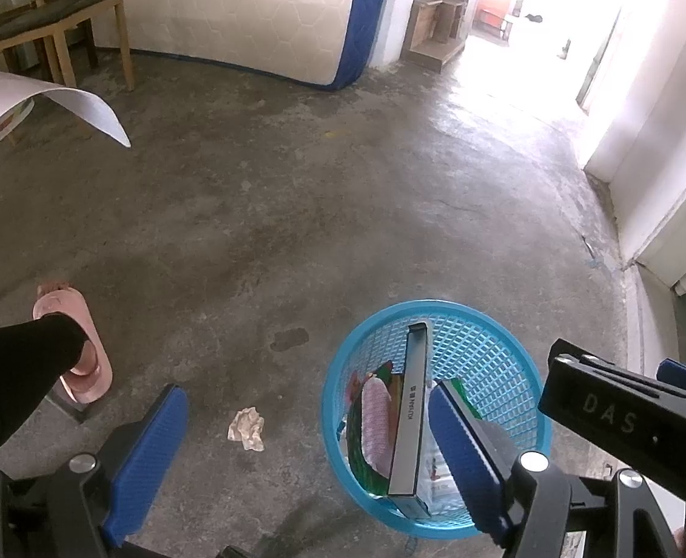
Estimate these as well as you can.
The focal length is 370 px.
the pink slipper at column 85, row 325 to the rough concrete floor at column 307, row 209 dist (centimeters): 51.0
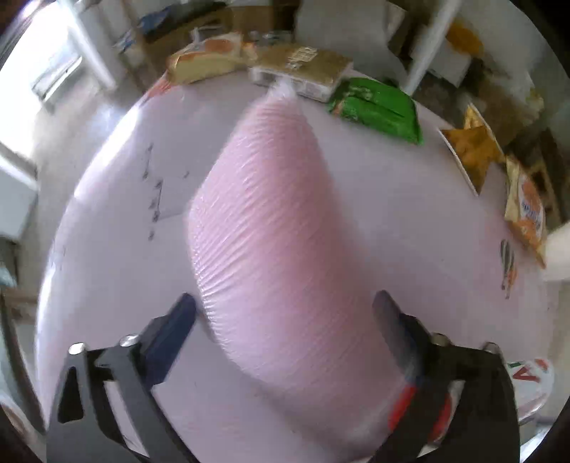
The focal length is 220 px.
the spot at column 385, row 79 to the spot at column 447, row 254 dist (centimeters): 111.3
